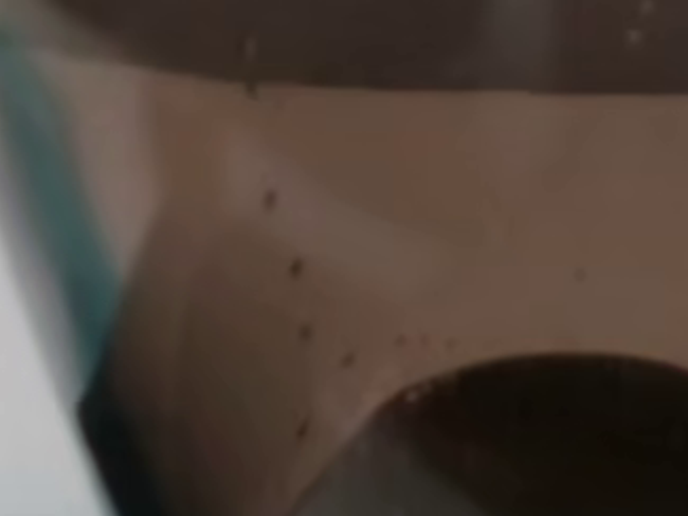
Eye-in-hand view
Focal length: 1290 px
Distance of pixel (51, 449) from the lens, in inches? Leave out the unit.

10.2

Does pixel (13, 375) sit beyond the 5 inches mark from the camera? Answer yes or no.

Yes.

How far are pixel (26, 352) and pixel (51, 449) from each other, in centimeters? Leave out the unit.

2.6

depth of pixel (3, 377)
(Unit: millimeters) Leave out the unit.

272

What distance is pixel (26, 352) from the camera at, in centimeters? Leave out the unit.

27.5

